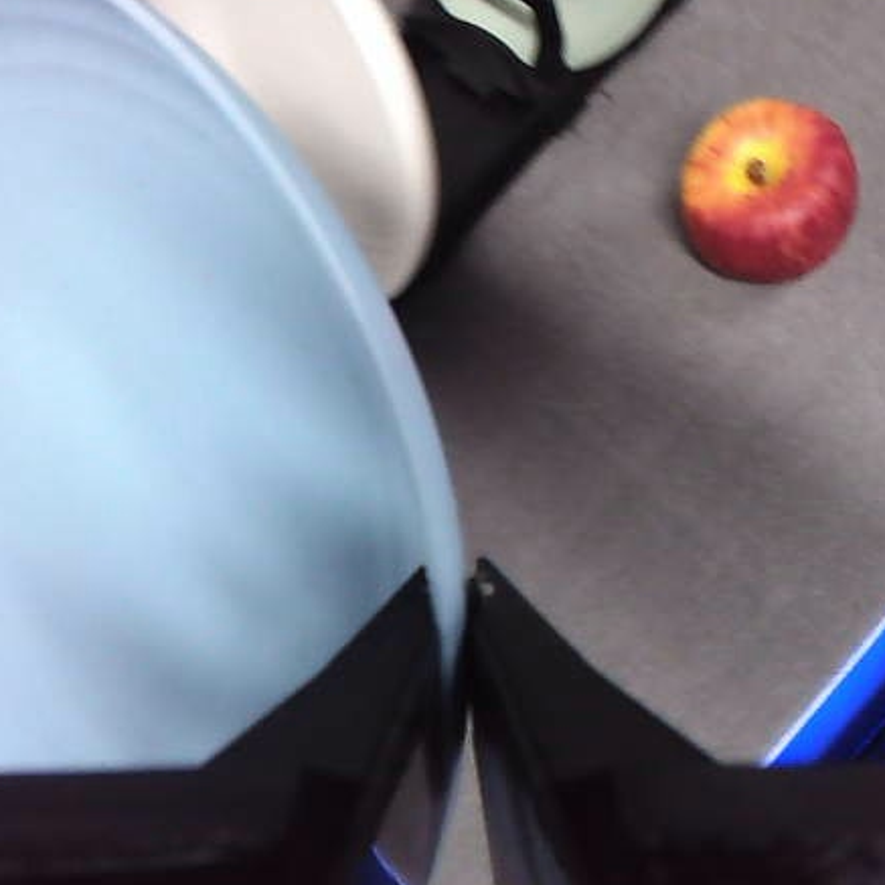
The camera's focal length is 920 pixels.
- Which side, left or right, should the arm veer to deliberately nudge the apple?
= right
- If the goal is to get the apple nearer the photo's vertical midline, should I tap its left or right side?
= right
